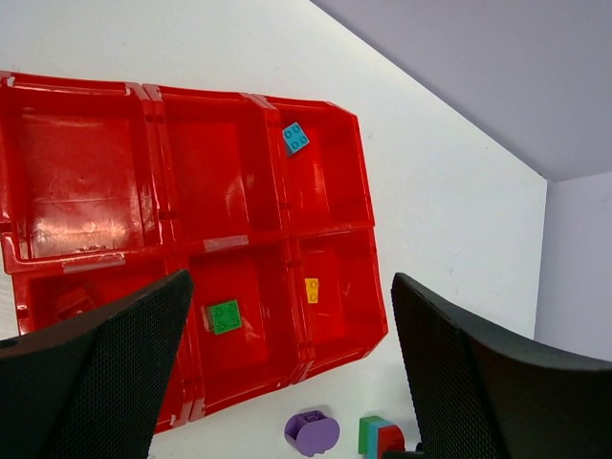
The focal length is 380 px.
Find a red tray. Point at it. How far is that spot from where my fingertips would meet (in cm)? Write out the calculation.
Where the fingertips would meet: pixel (289, 276), depth ≈ 14.9 cm
Red tray: pixel (135, 184), depth ≈ 39.2 cm
Forward = object depth - fingertip depth = 39.2 - 14.9 = 24.3 cm
Right of the fingertips ≈ -17.2 cm
Down from the fingertips ≈ -6.8 cm
Total distance = sqrt(forward^2 + right^2 + down^2) = sqrt(24.3^2 + (-17.2)^2 + (-6.8)^2) = 30.5 cm
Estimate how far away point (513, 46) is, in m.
0.53
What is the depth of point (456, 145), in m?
0.68
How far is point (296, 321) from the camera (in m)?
0.40
